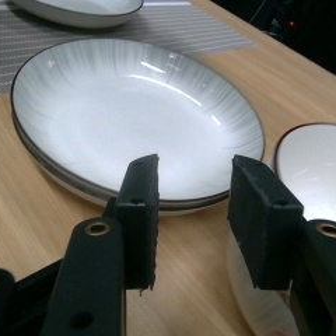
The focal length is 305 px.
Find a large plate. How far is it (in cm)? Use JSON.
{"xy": [139, 116], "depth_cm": 25.5}
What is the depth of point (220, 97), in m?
0.269
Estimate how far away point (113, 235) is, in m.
0.067
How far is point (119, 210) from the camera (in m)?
0.073
